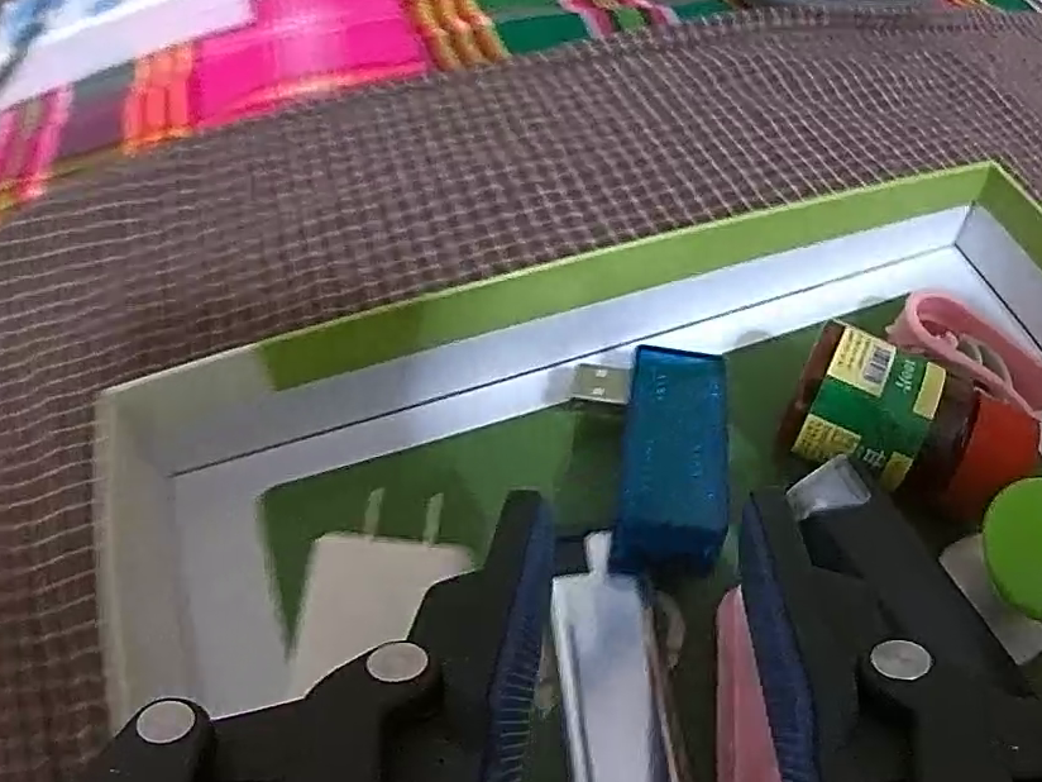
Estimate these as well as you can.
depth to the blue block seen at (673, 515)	14.1 centimeters
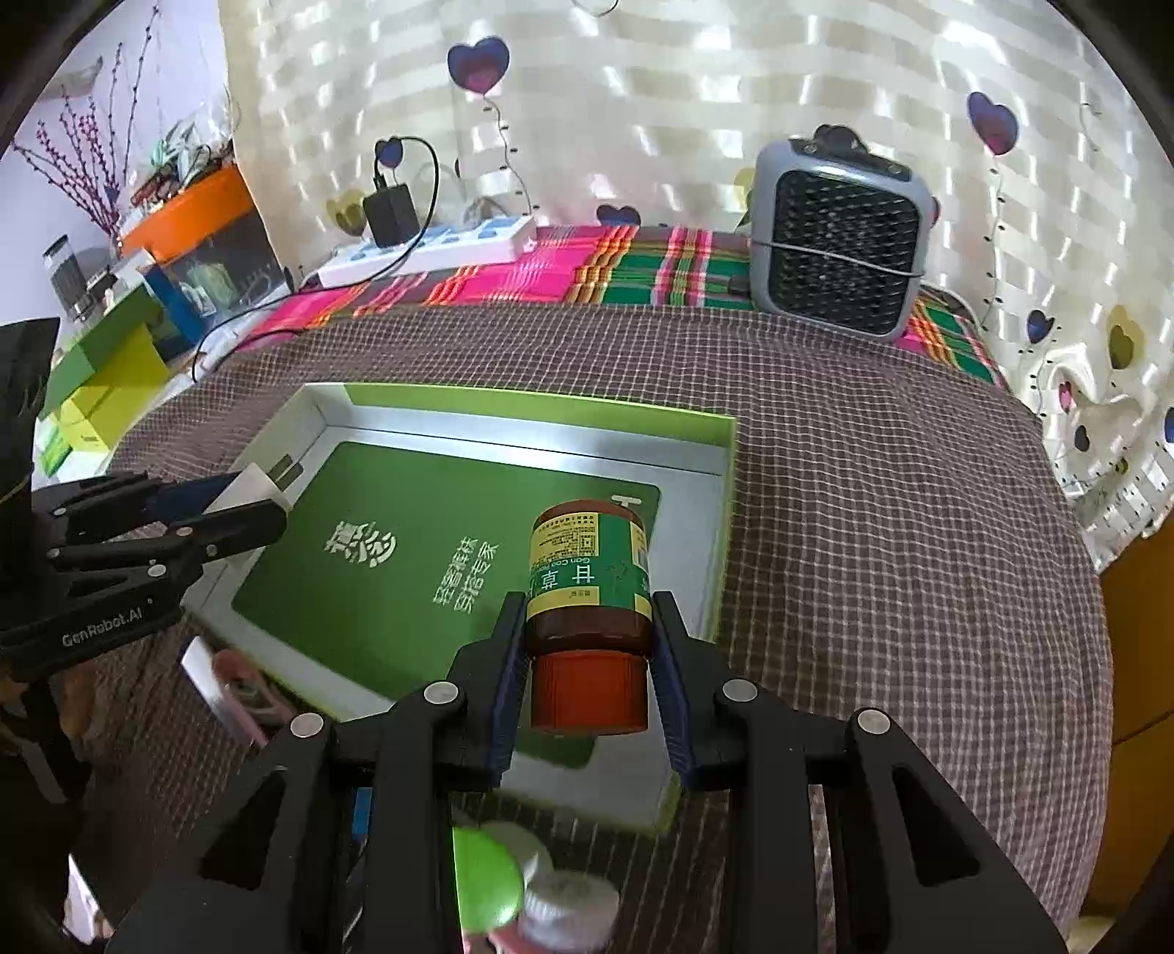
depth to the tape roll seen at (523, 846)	10.9 centimeters
